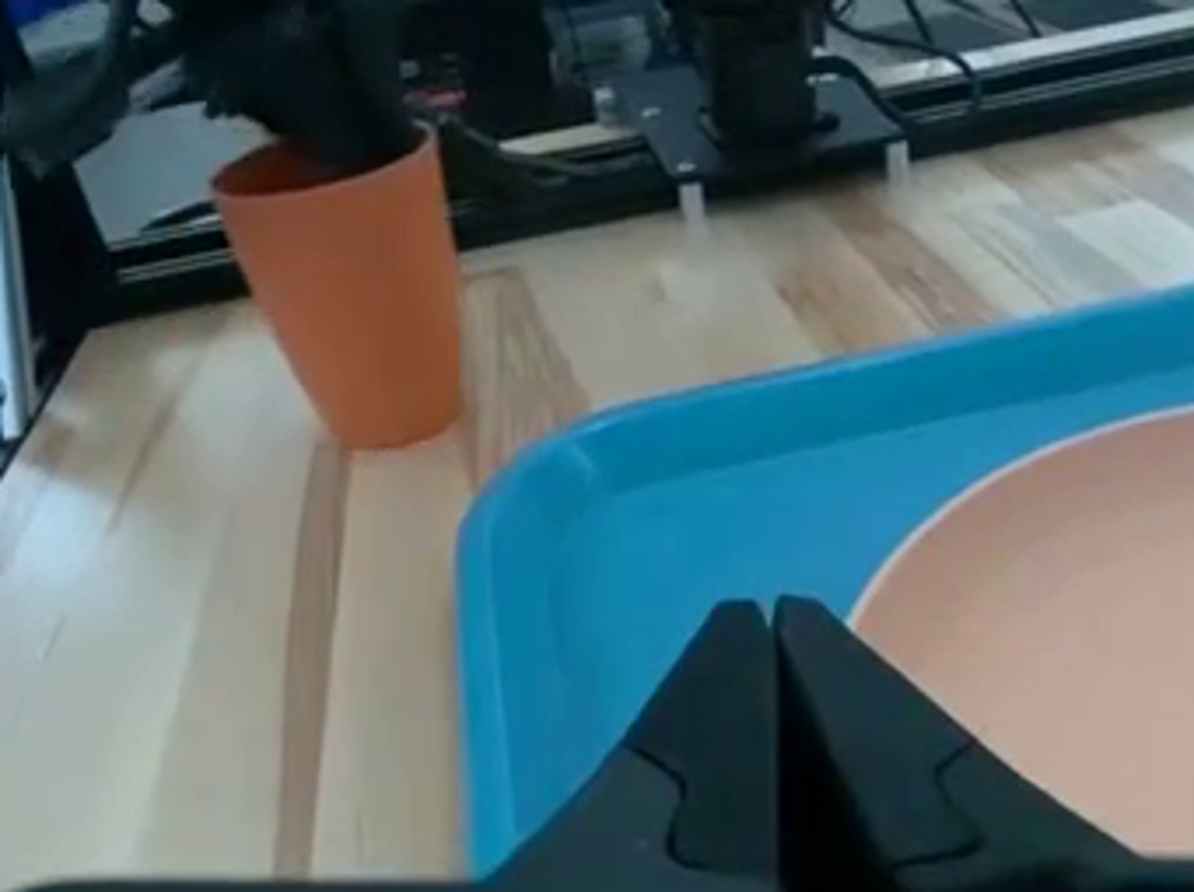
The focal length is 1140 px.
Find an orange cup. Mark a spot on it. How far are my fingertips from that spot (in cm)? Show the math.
Where the fingertips would meet: pixel (747, 657), depth ≈ 10.9 cm
Orange cup: pixel (341, 243), depth ≈ 37.5 cm
Forward = object depth - fingertip depth = 37.5 - 10.9 = 26.6 cm
Right of the fingertips ≈ -10.8 cm
Down from the fingertips ≈ -9.1 cm
Distance = √(forward² + right² + down²) = √(26.6² + (-10.8)² + (-9.1)²) = 30.1 cm
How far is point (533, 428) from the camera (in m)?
0.42
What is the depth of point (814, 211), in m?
0.55
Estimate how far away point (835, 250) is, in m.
0.51
